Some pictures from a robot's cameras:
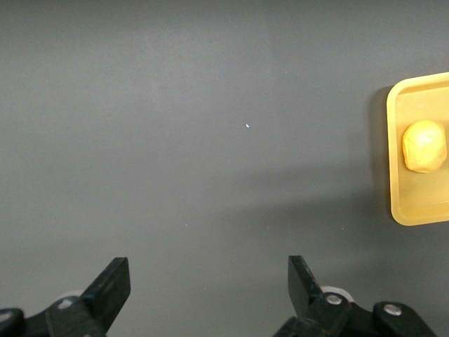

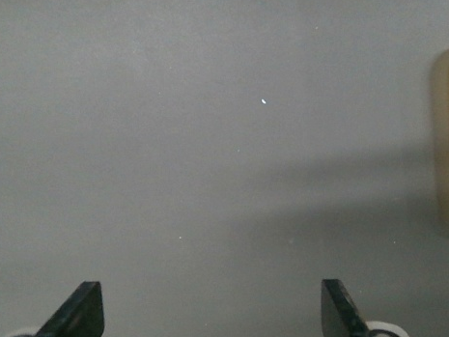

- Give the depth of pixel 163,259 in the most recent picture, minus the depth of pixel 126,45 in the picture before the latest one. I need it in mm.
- 75 millimeters
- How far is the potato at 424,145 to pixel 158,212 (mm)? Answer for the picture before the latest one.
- about 487 millimeters
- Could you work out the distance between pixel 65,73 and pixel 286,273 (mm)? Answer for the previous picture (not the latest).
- about 563 millimeters
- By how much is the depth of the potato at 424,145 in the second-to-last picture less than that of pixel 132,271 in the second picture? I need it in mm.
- 100 millimeters
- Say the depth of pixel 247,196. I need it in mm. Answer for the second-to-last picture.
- about 520 millimeters
